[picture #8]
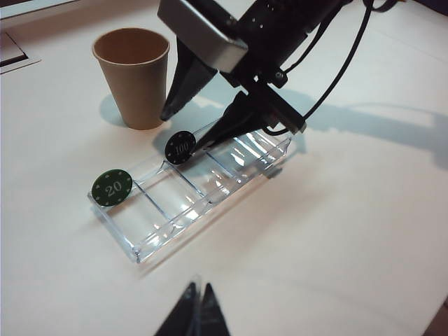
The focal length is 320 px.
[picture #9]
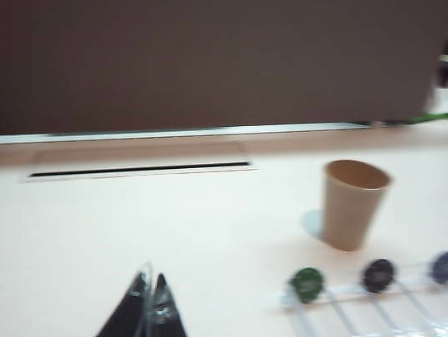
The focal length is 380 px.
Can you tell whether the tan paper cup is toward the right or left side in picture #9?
Right.
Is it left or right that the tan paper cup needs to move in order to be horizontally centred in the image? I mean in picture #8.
Right.
